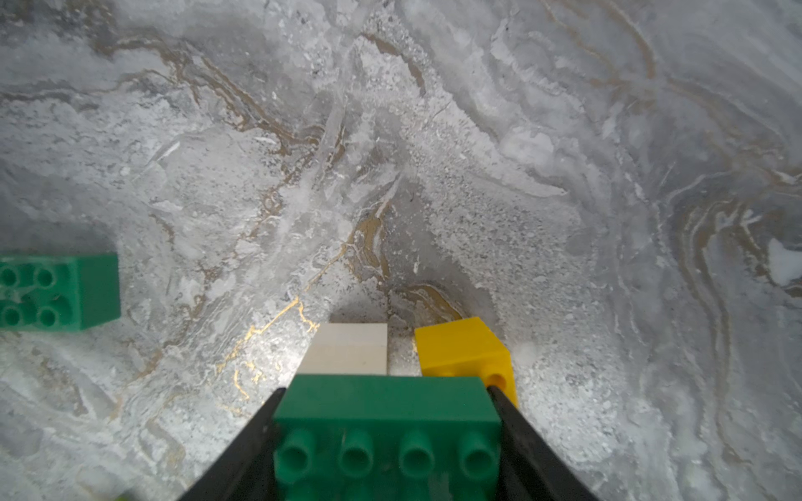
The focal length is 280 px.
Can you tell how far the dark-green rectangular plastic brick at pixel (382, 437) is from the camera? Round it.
7 cm
